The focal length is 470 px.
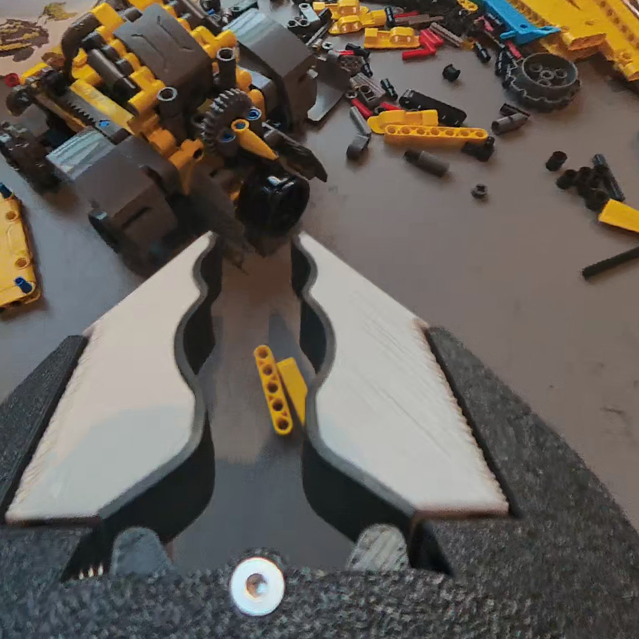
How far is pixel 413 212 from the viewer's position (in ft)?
0.834

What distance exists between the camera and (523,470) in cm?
7.5

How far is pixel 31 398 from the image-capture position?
75 mm

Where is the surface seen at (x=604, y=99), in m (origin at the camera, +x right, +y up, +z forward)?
(0.165, 0.132, 0.295)

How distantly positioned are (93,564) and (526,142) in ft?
0.961

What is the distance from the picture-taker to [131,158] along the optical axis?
190 mm

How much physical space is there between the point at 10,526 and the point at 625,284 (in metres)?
0.265

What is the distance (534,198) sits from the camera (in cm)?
26.2

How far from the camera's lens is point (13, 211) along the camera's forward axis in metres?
0.230

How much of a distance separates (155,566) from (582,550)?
0.053 m

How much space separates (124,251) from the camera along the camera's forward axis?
212 millimetres

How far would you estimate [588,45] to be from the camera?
0.956 ft

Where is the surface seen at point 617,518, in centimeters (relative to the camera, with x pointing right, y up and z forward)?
(3.9, -2.6, 7.1)

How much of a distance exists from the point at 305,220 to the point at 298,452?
118mm

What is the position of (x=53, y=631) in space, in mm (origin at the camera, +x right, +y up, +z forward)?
(-28, -32, 47)

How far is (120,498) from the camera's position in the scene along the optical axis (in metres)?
0.063

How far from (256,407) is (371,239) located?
10.4 centimetres

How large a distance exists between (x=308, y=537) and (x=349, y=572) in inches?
5.47
